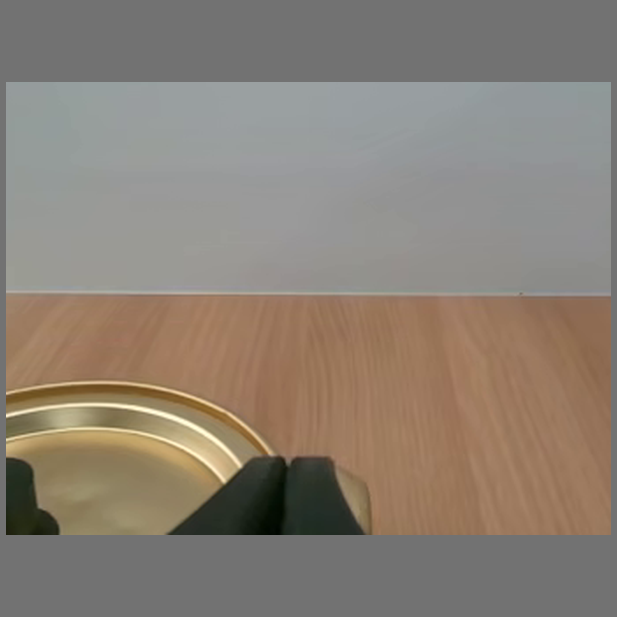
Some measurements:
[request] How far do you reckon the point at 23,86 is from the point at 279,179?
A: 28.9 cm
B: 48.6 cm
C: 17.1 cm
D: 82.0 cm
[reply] C: 17.1 cm
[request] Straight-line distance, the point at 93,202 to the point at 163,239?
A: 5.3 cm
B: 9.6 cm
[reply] A: 5.3 cm
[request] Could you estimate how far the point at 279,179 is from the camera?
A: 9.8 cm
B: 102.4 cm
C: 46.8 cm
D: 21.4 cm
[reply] C: 46.8 cm
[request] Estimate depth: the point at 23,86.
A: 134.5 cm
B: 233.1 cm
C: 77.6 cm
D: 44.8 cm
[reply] D: 44.8 cm
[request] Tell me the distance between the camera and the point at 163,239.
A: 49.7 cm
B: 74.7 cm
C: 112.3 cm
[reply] A: 49.7 cm
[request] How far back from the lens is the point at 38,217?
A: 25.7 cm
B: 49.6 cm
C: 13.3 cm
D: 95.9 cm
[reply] B: 49.6 cm
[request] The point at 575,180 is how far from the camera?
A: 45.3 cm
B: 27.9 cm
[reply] A: 45.3 cm
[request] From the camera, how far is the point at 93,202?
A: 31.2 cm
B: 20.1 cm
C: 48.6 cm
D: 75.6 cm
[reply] C: 48.6 cm
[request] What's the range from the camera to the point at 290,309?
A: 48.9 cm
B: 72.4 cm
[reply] A: 48.9 cm
